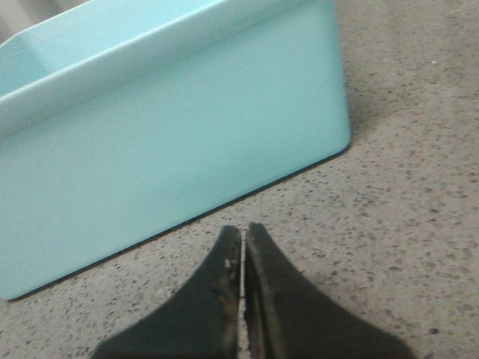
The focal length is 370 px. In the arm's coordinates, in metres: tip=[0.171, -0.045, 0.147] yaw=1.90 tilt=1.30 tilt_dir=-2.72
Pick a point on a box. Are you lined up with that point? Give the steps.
Box: at (165, 142)
Where the gripper would land, going straight down: (272, 342)
Error right in the picture ~ -0.032 m
Error up in the picture ~ 0.072 m
Picture right, in the arm's axes = (cos(yaw), sin(yaw)) = (cos(1.90), sin(1.90)) = (-0.323, 0.946)
Picture up, in the arm's axes = (-sin(yaw), cos(yaw)) = (-0.946, -0.323)
Move = error right * picture right + error up * picture up = -0.032 * (-0.323, 0.946) + 0.072 * (-0.946, -0.323) = (-0.058, -0.054) m
New position = tip + move = (0.171, -0.045) + (-0.058, -0.054) = (0.113, -0.099) m
Distance to move = sqrt((-0.058)**2 + (-0.054)**2) = 0.079 m
Lined up (within 0.02 m)? 0.079 >= 0.02, so no
